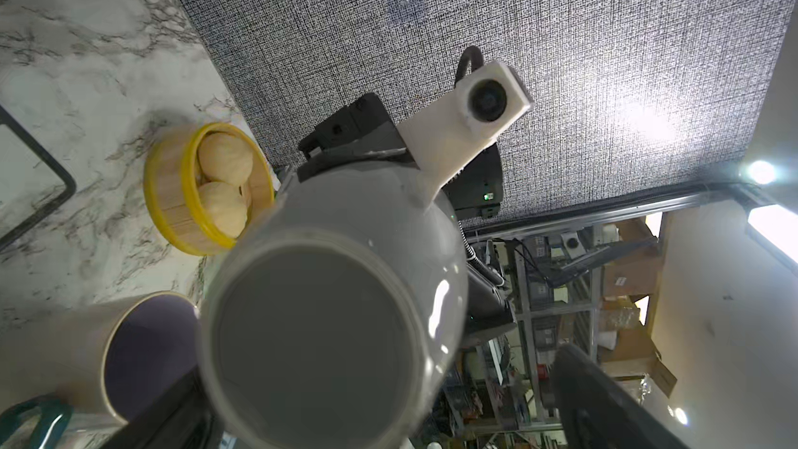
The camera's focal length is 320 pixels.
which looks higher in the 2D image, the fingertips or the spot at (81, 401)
The fingertips
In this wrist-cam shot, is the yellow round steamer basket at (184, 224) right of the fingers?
No
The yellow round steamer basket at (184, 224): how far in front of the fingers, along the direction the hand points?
Roughly 250 mm
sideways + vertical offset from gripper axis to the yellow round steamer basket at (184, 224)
238 mm to the left, then 126 mm down
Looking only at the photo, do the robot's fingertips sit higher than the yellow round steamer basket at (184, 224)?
No
